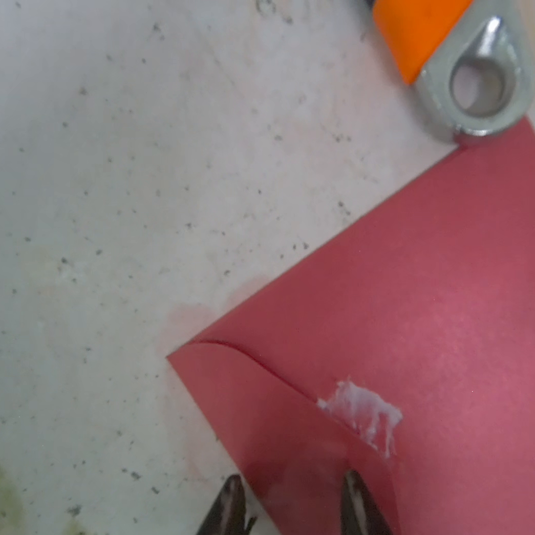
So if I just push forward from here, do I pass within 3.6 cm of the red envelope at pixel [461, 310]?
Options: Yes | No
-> No
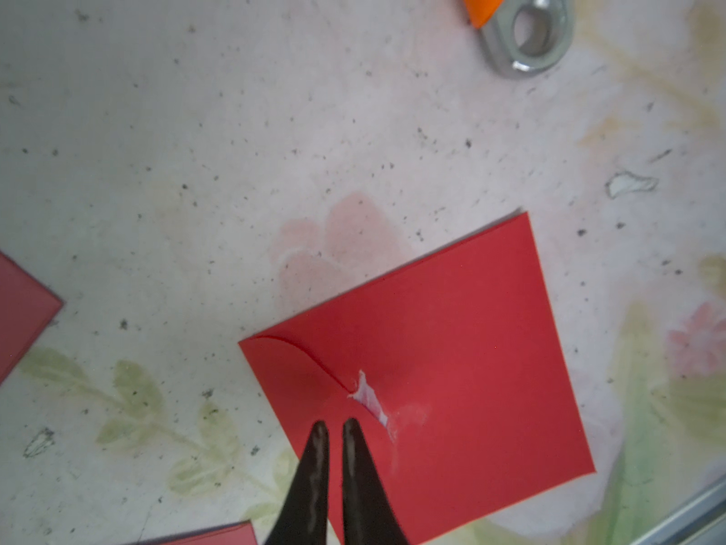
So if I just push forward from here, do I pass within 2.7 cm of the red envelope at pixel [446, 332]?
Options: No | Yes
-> No
